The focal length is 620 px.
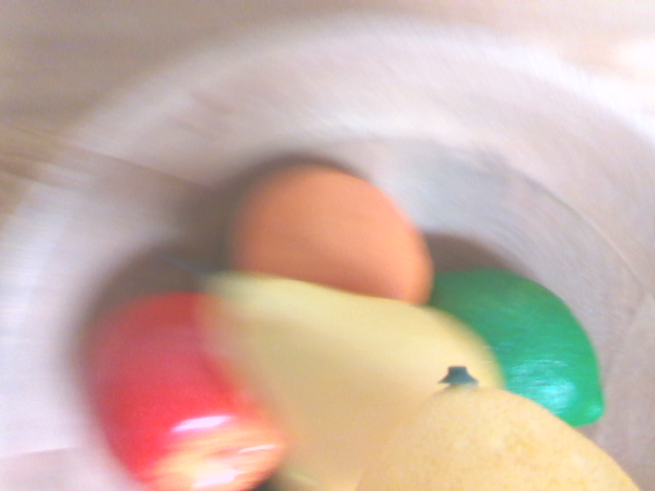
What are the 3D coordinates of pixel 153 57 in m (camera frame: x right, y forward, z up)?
(-0.058, 0.206, 0.060)

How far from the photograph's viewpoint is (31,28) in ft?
0.644

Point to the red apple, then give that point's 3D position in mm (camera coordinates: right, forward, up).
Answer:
(168, 394), at (-52, 203, -50)

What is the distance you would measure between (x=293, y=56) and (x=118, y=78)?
58 mm

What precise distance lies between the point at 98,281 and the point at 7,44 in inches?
3.36

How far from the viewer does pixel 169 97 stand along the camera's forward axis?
210 millimetres

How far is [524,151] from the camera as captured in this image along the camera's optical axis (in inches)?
9.78

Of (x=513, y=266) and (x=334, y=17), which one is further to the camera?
(x=513, y=266)

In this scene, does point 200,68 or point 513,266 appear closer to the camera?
point 200,68

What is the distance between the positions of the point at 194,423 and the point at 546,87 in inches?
6.91

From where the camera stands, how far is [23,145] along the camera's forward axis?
8.12 inches

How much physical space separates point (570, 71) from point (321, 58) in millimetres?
96

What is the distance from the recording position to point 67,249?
0.220 m

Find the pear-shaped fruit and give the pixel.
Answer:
(338, 359)

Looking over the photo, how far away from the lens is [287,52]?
21.2cm

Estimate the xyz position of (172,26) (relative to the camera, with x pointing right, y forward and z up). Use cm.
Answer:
(-5.1, 20.4, 7.0)

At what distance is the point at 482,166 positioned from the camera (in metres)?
0.250

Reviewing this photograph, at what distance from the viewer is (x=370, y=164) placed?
9.44 inches

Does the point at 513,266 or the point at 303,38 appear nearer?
the point at 303,38
